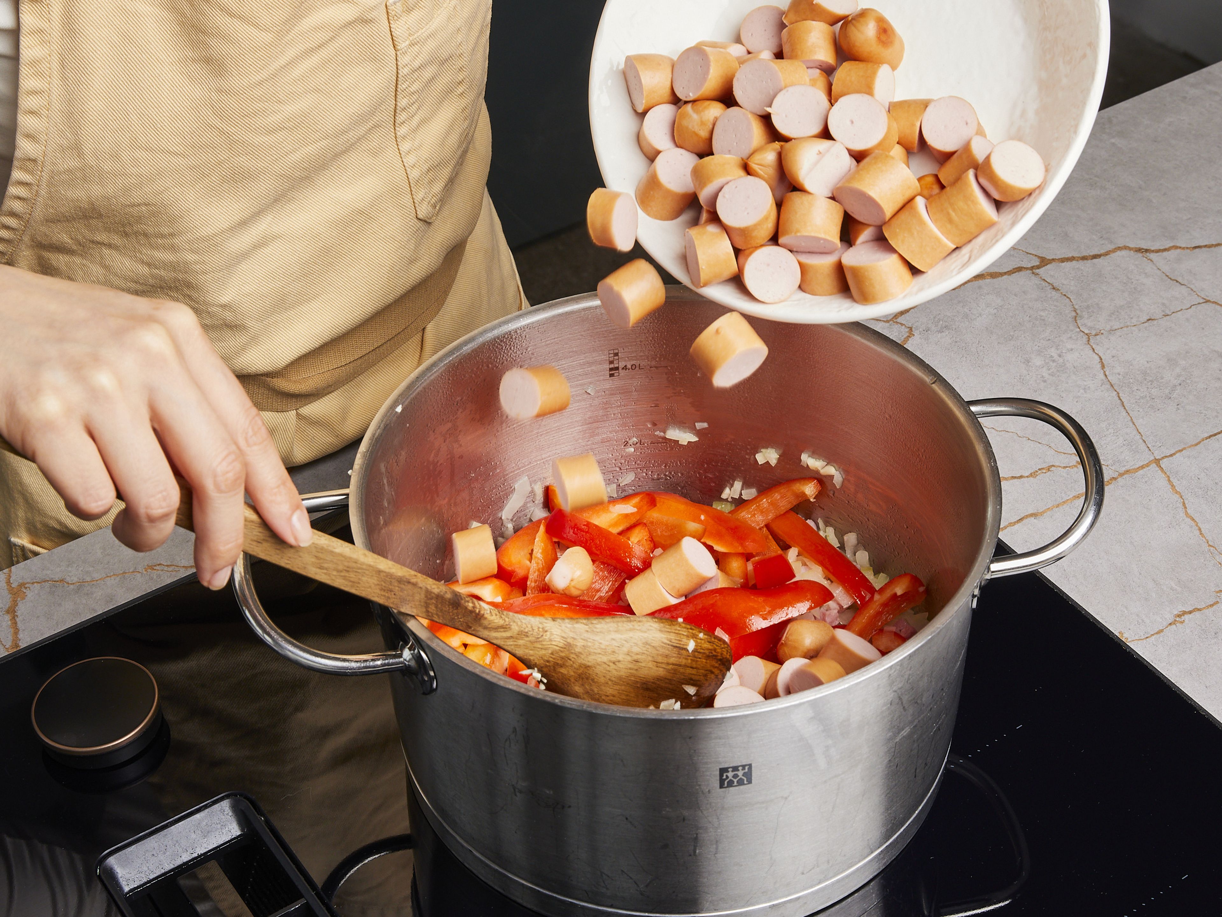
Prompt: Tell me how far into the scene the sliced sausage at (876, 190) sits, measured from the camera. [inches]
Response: 24.4 inches.

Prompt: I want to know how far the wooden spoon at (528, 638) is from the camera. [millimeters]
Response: 584 millimeters.

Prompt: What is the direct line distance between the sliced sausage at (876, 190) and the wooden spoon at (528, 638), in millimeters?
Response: 212 millimeters.

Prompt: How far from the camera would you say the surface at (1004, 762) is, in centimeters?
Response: 64.5 centimeters.

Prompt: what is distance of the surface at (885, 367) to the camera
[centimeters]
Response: 67.0 centimeters.

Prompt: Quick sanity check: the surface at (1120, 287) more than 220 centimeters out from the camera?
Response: No.

